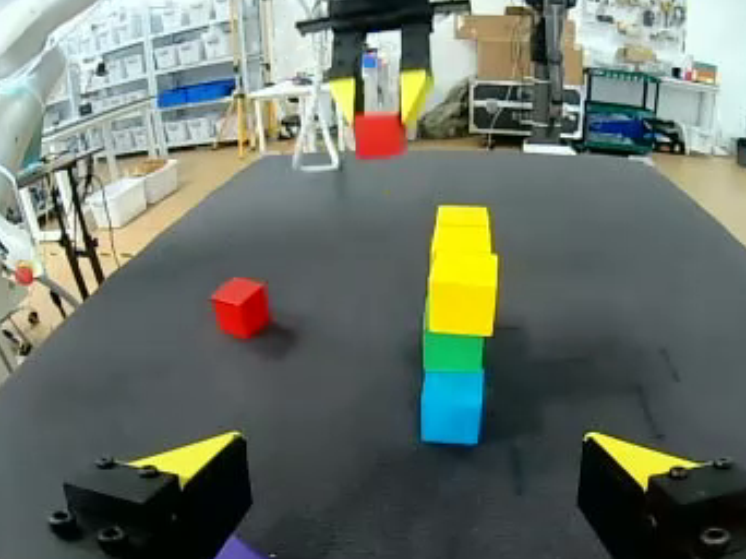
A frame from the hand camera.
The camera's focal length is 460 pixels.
1. In a camera frame with z pointing forward, is the z-offset from the red cube at pixel 238,304 to the yellow cube at pixel 463,289 negative or positive?
[a] positive
[b] negative
b
2. To drag the red cube at pixel 238,304 away from the yellow cube at pixel 463,289, should I pull it leftward in the picture?
[a] no
[b] yes
b
3. Looking from the camera, on which side of the yellow cube at pixel 463,289 would you fail to find the red cube at pixel 238,304, right or left?
[a] left
[b] right
b
4. In a re-render with exponential distance fog, which would show stronger contrast, the yellow cube at pixel 463,289 or the red cube at pixel 238,304?
[a] the yellow cube
[b] the red cube
a
